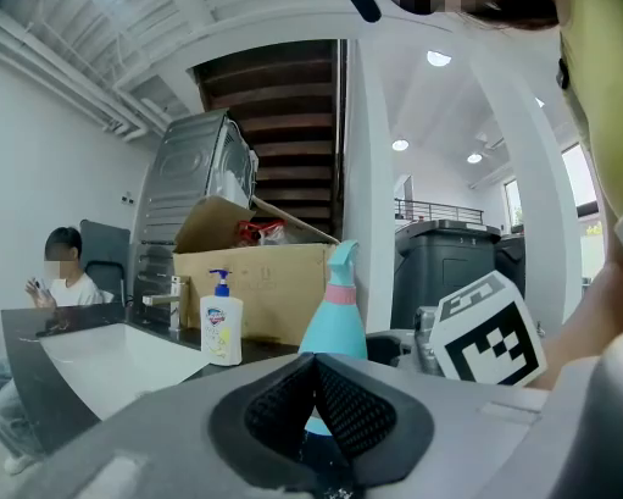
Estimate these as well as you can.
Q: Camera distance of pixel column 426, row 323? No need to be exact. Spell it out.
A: Fourteen centimetres.
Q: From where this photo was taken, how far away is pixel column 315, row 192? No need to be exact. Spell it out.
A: Two hundred nine centimetres.
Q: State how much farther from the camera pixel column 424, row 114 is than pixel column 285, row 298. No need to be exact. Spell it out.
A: Three hundred fifty-four centimetres.
